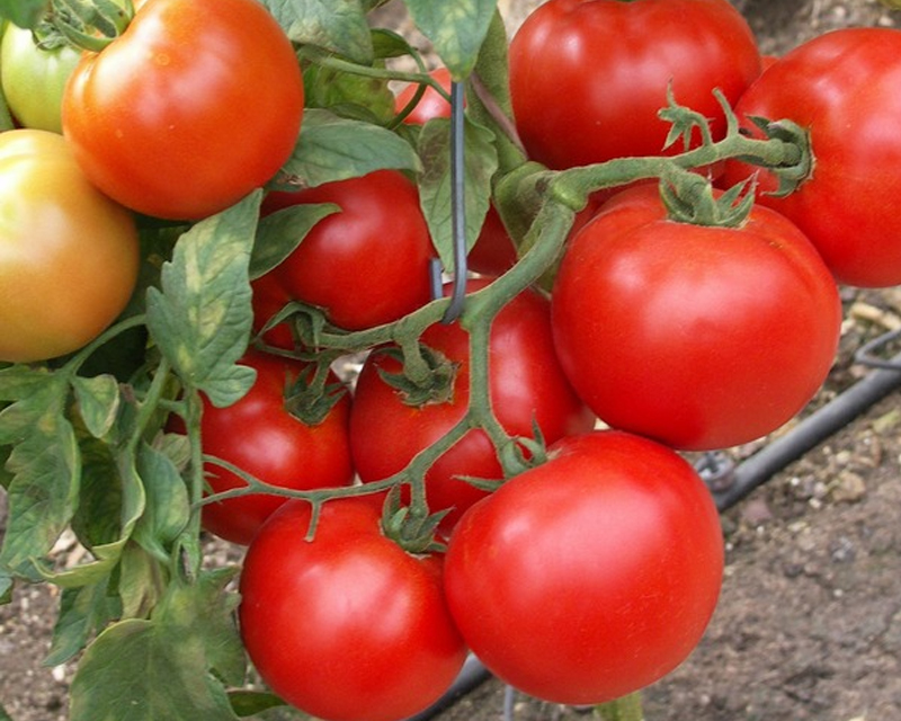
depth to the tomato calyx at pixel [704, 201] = 52.3 centimeters
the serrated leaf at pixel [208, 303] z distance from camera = 50.2 centimeters
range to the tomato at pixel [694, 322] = 50.5 centimeters
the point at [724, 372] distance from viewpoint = 50.8 centimeters
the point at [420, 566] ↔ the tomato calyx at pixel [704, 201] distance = 13.1 centimeters
